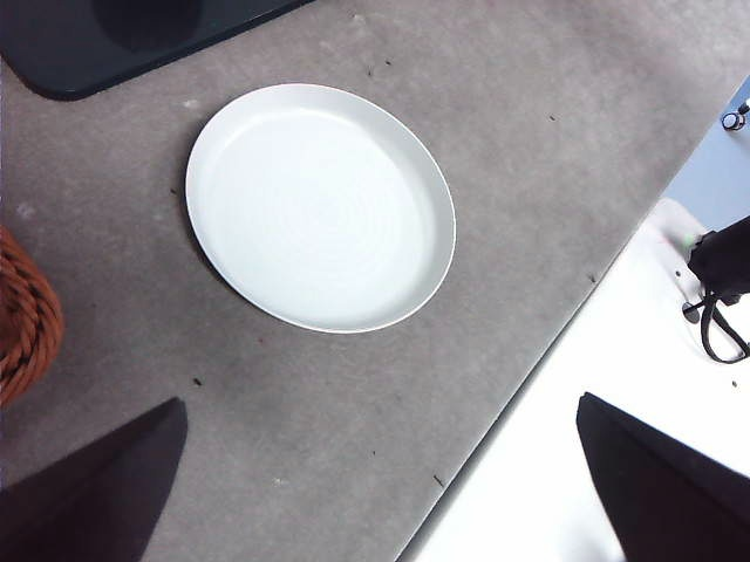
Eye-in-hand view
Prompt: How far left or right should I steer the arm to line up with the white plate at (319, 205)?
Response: 4.6 centimetres left.

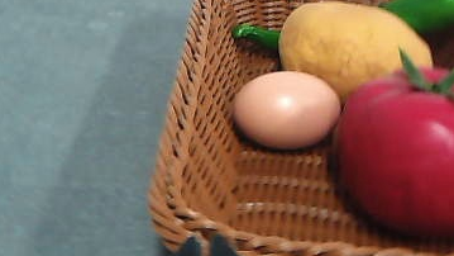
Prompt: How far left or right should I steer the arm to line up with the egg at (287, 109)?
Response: 4.3 centimetres right.

